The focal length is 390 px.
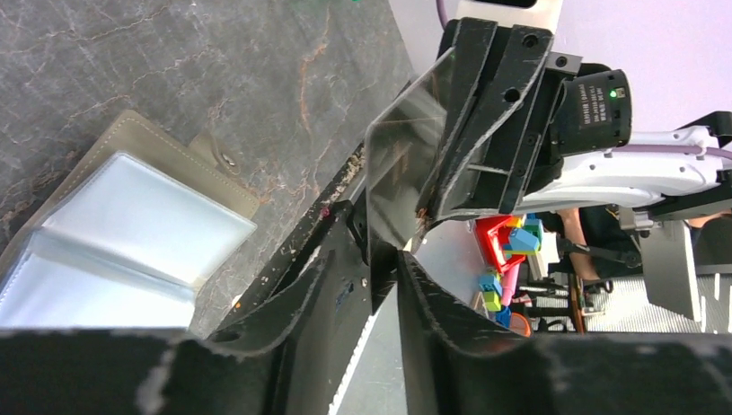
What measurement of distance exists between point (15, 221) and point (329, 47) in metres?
0.345

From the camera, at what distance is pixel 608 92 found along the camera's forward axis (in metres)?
0.259

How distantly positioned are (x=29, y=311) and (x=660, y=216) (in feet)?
1.877

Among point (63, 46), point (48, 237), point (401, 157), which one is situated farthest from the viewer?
point (63, 46)

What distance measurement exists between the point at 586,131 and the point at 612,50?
0.410 m

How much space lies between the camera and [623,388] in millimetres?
30

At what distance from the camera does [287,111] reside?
14.64 inches

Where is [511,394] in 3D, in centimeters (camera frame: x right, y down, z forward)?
(1.4, 1.9, 3.8)

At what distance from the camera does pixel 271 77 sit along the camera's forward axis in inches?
14.11

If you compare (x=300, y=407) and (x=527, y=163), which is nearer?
(x=300, y=407)

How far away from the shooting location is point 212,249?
0.242m

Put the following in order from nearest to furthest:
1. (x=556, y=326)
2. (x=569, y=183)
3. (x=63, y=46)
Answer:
(x=63, y=46), (x=569, y=183), (x=556, y=326)

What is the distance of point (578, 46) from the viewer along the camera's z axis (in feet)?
1.904

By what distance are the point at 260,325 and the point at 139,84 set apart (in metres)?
0.236

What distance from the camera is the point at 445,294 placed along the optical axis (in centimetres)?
9.9

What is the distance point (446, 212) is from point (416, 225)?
2.2 centimetres

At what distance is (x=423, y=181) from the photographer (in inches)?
6.16

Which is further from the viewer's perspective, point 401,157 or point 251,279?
point 251,279

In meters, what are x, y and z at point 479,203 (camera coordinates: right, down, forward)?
(0.064, -0.002, 0.219)

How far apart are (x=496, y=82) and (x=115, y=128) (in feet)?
0.641

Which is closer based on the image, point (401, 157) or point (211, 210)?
point (401, 157)

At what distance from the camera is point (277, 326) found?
79 millimetres

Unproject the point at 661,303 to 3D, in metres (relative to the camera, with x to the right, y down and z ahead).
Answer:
(0.712, 0.231, 0.917)
